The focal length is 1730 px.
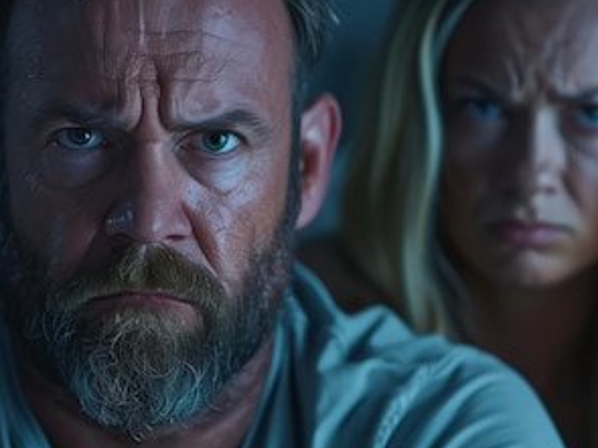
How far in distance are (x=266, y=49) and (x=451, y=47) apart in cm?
39

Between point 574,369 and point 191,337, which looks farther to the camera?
point 574,369

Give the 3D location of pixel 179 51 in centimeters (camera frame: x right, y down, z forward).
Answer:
(-9, -13, 125)

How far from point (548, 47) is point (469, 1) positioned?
9 centimetres

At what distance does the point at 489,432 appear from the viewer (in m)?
1.30

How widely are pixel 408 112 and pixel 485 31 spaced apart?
0.11m

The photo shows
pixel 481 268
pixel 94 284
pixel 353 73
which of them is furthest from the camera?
pixel 353 73

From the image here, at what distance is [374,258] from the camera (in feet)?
5.53

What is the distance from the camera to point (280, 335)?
1.44 metres

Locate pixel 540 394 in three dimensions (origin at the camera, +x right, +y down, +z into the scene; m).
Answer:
(0.24, 0.17, 1.73)

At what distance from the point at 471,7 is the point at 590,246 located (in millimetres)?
253

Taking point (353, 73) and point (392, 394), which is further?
point (353, 73)

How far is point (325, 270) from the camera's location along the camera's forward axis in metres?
1.72

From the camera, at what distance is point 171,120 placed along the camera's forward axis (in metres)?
1.24

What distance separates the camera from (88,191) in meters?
1.26

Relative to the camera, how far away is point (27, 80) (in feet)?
4.24

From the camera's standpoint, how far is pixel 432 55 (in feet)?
5.39

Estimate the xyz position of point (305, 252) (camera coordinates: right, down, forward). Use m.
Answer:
(0.01, 0.03, 1.76)

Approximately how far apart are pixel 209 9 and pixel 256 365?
29cm

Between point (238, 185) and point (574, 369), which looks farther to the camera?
point (574, 369)

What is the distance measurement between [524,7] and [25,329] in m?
0.59

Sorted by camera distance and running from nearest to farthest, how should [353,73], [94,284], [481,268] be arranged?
1. [94,284]
2. [481,268]
3. [353,73]

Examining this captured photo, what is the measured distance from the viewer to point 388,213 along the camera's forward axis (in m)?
1.69
